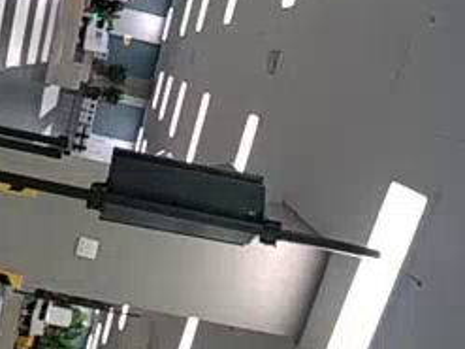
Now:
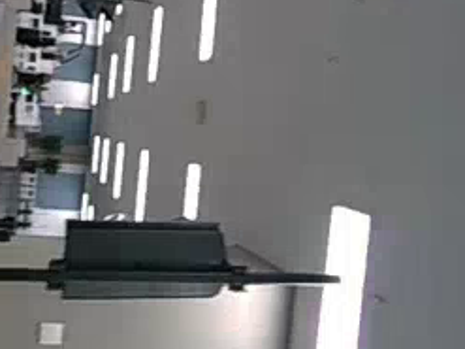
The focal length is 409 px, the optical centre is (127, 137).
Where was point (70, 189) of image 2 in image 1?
[128, 121]
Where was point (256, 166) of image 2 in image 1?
[318, 128]
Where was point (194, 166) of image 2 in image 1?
[253, 118]
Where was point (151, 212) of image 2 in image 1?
[201, 155]
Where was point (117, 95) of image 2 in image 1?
[188, 33]
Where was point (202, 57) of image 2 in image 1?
[285, 3]
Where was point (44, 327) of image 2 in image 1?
[82, 241]
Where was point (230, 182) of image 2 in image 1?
[287, 139]
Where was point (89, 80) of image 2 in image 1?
[163, 13]
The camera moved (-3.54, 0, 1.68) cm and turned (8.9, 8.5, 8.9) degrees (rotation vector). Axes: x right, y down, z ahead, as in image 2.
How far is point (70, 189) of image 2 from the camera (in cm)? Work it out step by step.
In image 1: (128, 121)
Lens distortion: small
Without the rotation = (128, 121) rotated by (-8.9, -8.5, -8.9) degrees = (69, 190)
Disparity in x = 69 - 70 = -1 px, too small to triangulate
Estimated depth ~ 1145.2 cm
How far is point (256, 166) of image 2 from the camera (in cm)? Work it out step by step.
In image 1: (318, 128)
Lens distortion: small
Without the rotation = (318, 128) rotated by (-8.9, -8.5, -8.9) degrees = (250, 167)
Disparity in x = 250 - 256 = -6 px, too small to triangulate
Estimated depth ~ 315.3 cm
